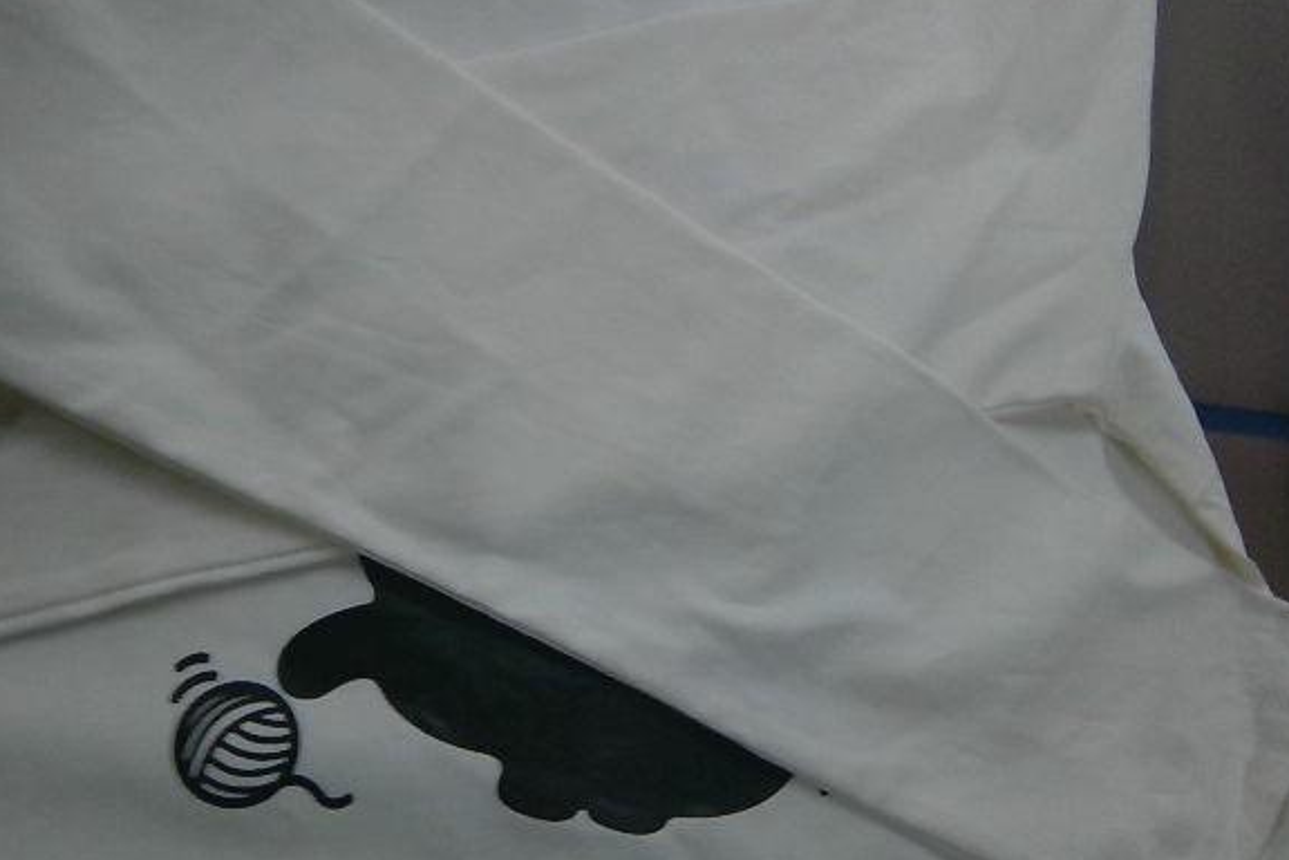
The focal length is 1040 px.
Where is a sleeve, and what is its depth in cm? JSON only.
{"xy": [200, 204], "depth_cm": 29.6}
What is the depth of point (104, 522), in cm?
27.1
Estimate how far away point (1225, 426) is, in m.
0.355
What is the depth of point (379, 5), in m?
0.323
